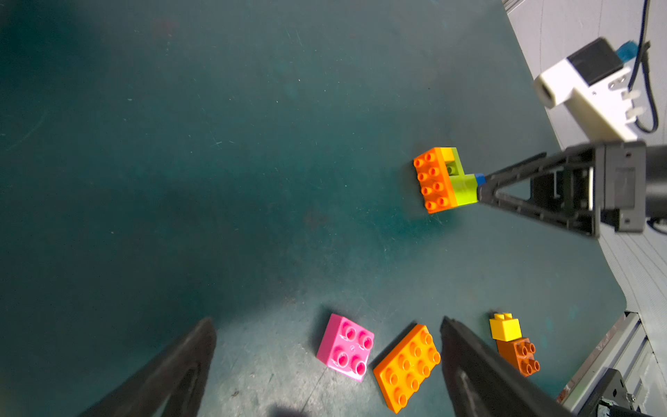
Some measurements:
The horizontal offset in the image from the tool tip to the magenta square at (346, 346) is twelve millimetres to the right.
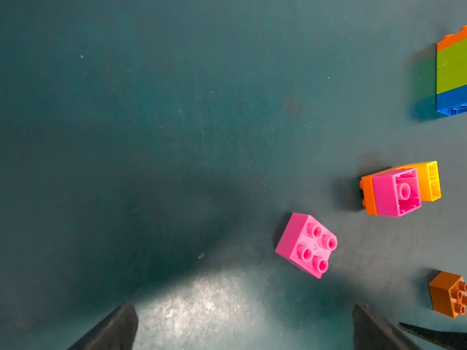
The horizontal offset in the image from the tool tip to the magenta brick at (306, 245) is forty-one millimetres to the right.
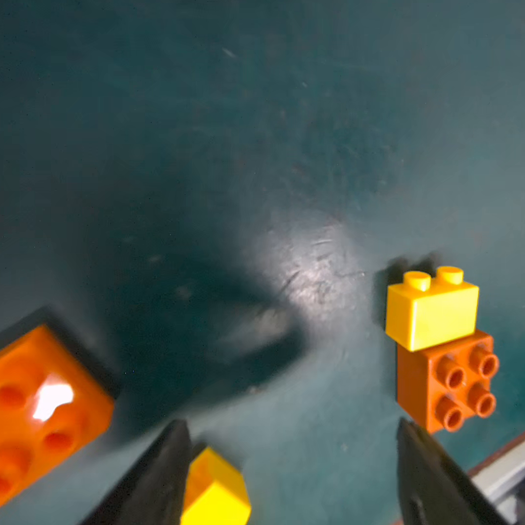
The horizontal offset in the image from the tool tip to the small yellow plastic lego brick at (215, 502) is twenty-six millimetres to the left.
